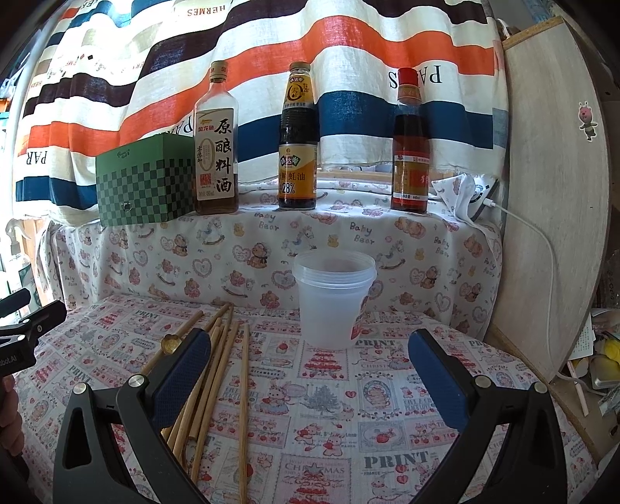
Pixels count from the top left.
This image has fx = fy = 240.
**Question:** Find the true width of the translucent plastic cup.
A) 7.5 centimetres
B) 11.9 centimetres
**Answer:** A) 7.5 centimetres

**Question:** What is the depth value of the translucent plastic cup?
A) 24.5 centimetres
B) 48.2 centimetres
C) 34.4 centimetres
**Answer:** A) 24.5 centimetres

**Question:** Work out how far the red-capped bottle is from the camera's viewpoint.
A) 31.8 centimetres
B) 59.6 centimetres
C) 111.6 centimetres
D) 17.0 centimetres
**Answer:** A) 31.8 centimetres

